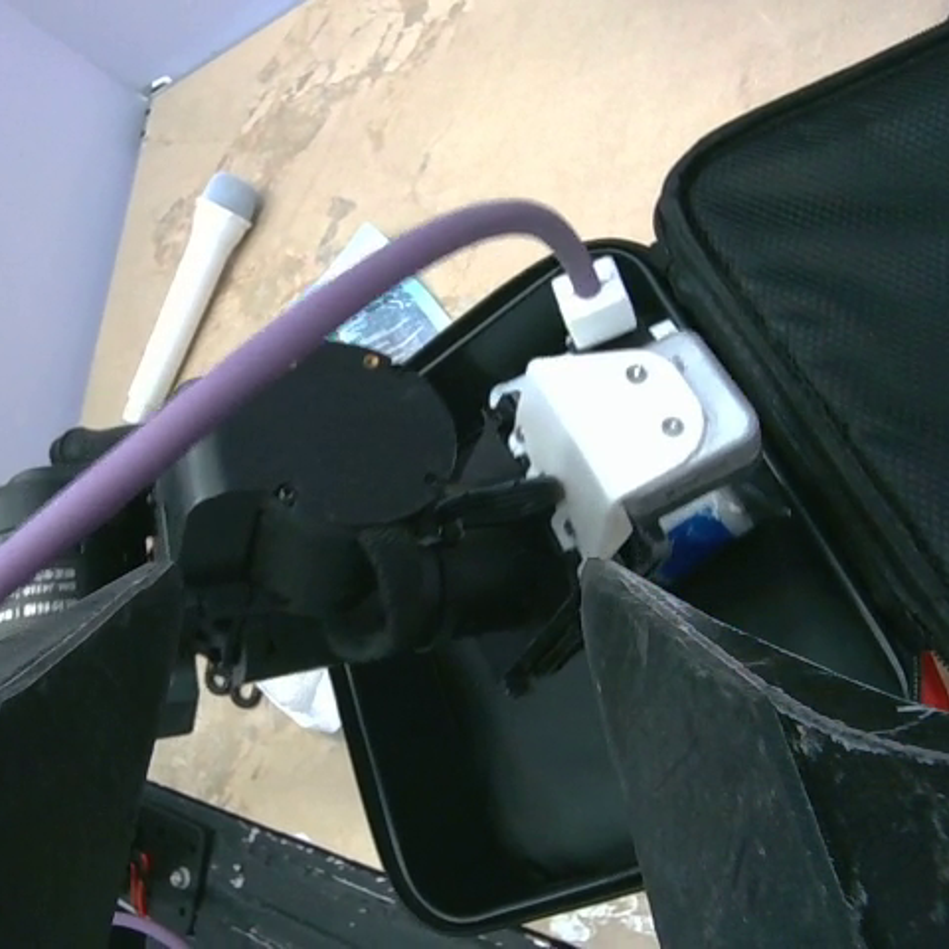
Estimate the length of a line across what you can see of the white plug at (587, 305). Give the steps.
Real size ≈ 1.9 cm
Edges: (561, 316), (626, 291)
Size in the image = √((626 - 561)² + (316 - 291)²) = 70 px
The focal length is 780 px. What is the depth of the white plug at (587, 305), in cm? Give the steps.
Distance = focal length · real size / size in the image = 780 · 1.9 / 70 = 21.2 cm
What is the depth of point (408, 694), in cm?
41.1
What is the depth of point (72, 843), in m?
0.098
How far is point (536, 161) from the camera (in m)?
0.489
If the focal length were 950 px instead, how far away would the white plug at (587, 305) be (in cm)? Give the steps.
Distance = focal length · real size / size in the image = 950 · 1.9 / 70 = 25.8 cm
